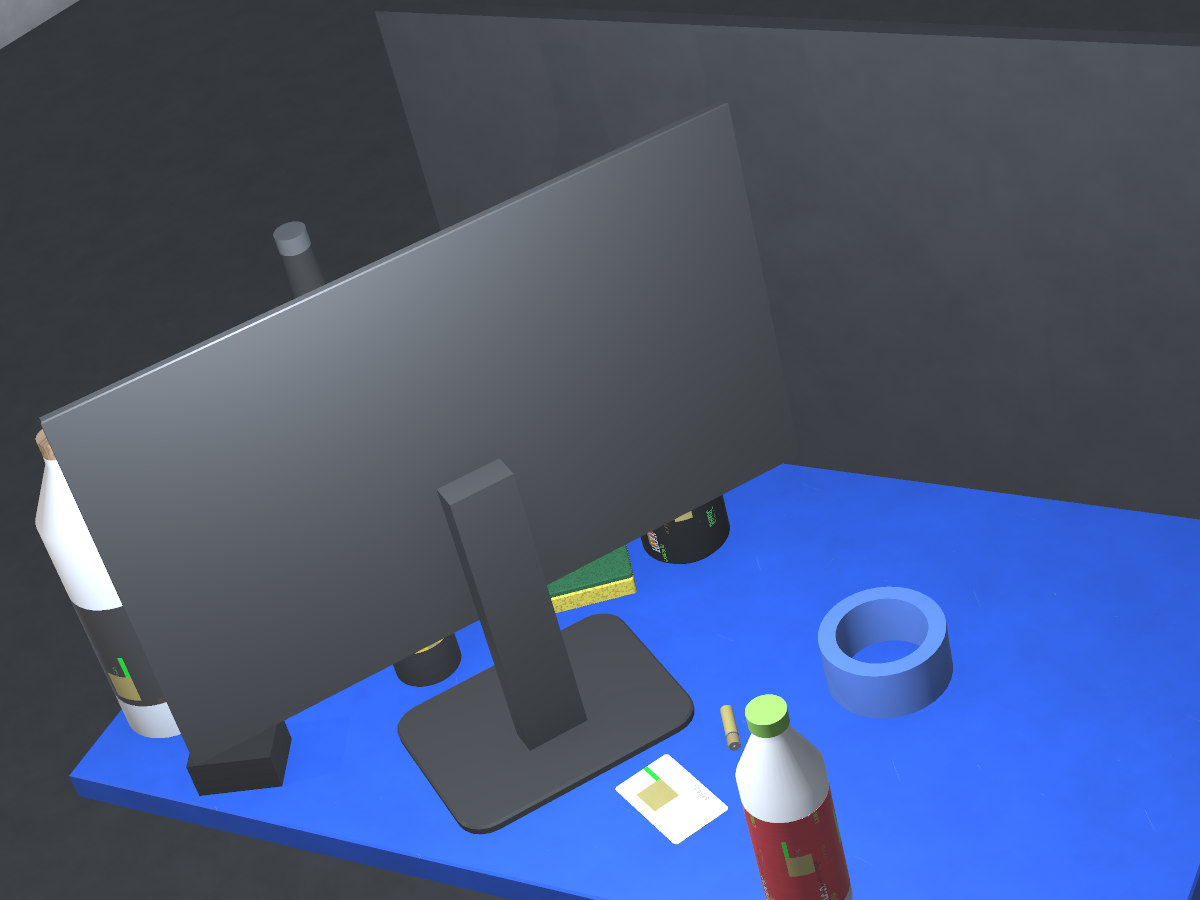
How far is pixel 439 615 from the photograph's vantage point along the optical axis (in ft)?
6.121

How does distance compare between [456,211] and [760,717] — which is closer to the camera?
[760,717]

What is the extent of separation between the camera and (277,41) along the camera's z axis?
5.041 metres

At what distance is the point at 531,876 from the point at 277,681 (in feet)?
0.829

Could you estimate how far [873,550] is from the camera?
206.5 centimetres

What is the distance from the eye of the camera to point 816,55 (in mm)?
2156

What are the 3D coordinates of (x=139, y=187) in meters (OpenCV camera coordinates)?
(-0.914, -0.521, 4.669)

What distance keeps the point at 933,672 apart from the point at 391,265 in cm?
56.0

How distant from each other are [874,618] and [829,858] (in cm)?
29.6

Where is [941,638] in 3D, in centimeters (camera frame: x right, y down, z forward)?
(27.5, 15.2, 189.4)

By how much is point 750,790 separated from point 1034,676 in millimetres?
343

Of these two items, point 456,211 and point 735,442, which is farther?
point 456,211

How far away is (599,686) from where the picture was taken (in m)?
1.989

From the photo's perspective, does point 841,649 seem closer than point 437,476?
No

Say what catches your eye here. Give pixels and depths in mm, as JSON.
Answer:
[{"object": "monitor", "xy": [449, 470], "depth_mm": 1801}, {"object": "battery", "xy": [730, 727], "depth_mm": 1919}]

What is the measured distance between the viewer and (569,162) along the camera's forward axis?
2373mm

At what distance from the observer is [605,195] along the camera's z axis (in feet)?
5.725

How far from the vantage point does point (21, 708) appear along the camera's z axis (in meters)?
3.505
